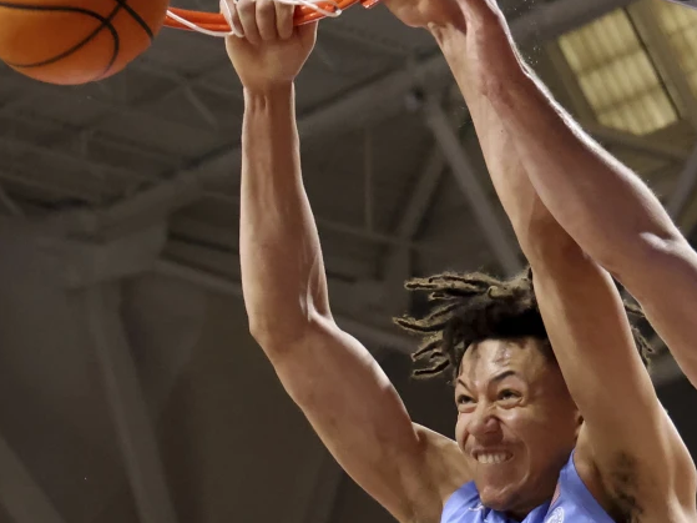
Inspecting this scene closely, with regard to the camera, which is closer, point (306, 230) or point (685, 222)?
point (306, 230)

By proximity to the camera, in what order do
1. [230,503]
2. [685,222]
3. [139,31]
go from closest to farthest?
[139,31] < [685,222] < [230,503]

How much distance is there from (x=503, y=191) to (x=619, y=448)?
51 cm

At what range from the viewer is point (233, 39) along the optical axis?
487 centimetres

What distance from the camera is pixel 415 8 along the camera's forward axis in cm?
439

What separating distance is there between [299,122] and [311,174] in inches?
54.4

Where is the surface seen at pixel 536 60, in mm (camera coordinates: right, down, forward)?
(1326, -1414, 17016)

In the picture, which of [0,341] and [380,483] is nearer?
[380,483]

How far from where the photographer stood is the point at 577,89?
17453 mm

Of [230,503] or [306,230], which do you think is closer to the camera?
[306,230]

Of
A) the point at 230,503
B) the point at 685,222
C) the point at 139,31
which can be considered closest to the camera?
the point at 139,31

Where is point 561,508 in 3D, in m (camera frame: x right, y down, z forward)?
(0.39, 0.45, 4.40)

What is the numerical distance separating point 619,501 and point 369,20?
38.3ft

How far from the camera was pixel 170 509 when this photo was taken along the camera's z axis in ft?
59.9

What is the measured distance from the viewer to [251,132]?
494 centimetres

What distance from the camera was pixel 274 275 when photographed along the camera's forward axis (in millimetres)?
4936

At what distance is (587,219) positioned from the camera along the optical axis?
13.5 ft

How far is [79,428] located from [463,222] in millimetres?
3309

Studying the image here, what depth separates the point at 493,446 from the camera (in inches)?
178

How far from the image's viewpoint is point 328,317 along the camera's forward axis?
16.3ft

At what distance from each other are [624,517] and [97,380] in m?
14.4

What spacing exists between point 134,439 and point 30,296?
134cm

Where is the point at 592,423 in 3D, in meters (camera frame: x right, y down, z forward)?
(0.44, 0.29, 4.37)
